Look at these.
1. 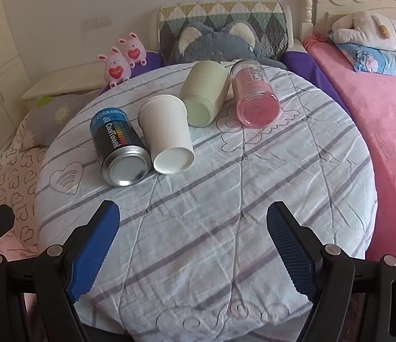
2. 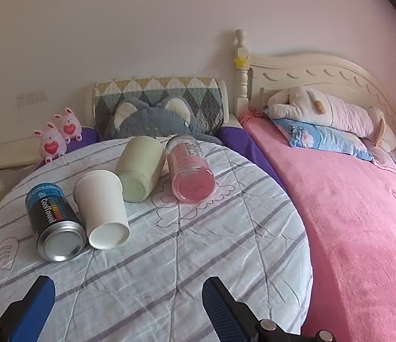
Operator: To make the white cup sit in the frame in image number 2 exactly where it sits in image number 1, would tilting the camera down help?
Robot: yes
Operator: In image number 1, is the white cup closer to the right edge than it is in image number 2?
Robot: yes
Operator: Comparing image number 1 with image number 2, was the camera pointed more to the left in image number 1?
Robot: yes
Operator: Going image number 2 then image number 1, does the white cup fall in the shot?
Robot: no
